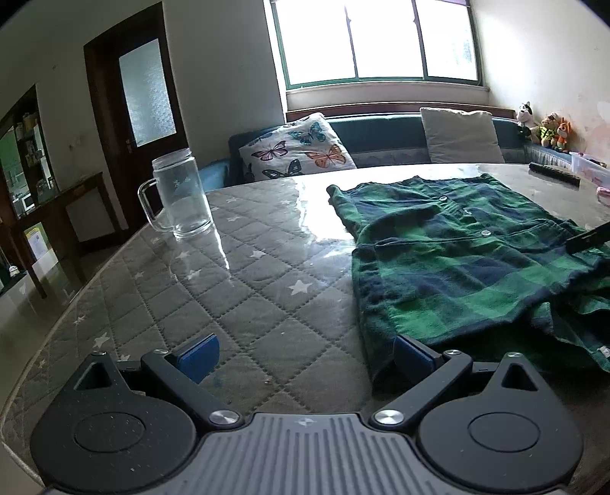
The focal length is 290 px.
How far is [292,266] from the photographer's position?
0.325 meters

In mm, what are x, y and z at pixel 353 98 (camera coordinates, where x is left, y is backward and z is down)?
(-416, -2256, -1561)

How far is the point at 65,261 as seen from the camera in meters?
2.323

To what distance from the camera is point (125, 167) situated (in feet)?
7.060

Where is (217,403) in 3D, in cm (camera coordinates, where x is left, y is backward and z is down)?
(2.4, -6.8, 3.7)

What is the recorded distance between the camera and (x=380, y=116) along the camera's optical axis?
1.724 m

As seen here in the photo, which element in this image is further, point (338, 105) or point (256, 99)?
point (338, 105)

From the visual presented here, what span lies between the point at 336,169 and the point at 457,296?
1501mm

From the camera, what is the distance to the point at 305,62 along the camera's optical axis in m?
2.183

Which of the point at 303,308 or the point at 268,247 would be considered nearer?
the point at 303,308

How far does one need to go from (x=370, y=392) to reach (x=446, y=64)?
10.403 ft

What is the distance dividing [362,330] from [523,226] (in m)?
0.294

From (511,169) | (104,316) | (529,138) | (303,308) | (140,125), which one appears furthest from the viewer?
(140,125)

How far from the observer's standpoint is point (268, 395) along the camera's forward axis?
18.6 cm

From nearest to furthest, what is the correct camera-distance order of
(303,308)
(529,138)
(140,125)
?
(303,308) → (529,138) → (140,125)

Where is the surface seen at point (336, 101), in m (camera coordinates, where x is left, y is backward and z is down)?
(-0.261, -2.278, -1.529)

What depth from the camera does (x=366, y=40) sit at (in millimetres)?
2021

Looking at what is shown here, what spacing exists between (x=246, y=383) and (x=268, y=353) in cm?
3.2

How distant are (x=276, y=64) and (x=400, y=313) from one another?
2249 millimetres

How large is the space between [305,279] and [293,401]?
14.3 cm

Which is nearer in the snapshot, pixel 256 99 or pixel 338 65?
pixel 256 99

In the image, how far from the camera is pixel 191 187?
0.429 metres

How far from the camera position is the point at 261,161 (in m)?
1.590
